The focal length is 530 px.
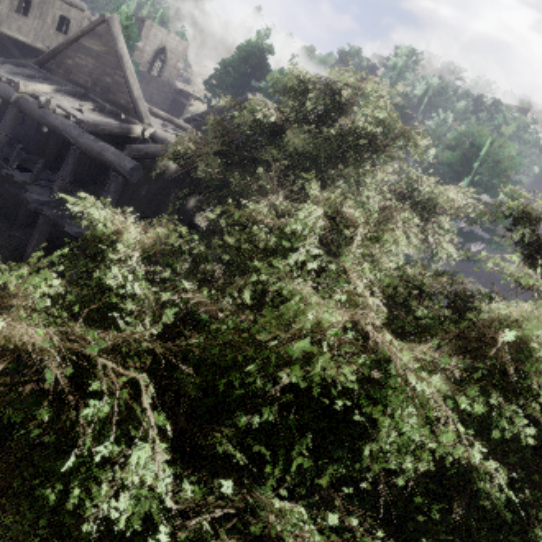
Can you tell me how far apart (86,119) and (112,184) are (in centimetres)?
327

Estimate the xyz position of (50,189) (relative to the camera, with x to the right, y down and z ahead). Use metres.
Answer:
(-7.45, -2.79, 17.05)

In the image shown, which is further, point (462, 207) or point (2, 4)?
point (2, 4)

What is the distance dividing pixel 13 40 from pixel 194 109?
4420 cm

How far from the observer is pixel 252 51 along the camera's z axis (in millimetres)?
44242

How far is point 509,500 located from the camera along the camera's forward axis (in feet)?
17.1

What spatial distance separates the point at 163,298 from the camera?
5.72 m

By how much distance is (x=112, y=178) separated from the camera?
48.1 ft

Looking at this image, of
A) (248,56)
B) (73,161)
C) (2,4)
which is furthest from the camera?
(248,56)

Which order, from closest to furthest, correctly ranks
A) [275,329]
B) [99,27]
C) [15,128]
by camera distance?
[275,329], [99,27], [15,128]

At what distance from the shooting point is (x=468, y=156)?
1109 inches

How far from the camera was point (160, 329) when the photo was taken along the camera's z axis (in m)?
5.38

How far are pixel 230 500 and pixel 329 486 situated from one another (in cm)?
121

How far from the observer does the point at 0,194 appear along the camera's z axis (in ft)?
70.5

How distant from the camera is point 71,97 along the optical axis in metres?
18.3

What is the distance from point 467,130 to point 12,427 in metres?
34.8

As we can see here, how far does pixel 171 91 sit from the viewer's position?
151 feet

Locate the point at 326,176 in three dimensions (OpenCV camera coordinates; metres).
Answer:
(1.43, -2.57, 13.98)

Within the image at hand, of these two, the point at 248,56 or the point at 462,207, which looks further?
the point at 248,56

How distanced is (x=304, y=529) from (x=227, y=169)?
10.3 metres

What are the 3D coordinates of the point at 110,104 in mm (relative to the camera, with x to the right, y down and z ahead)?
(-5954, -6230, 18704)

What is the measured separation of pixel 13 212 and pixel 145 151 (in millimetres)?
9082

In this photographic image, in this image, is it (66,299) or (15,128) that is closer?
(66,299)
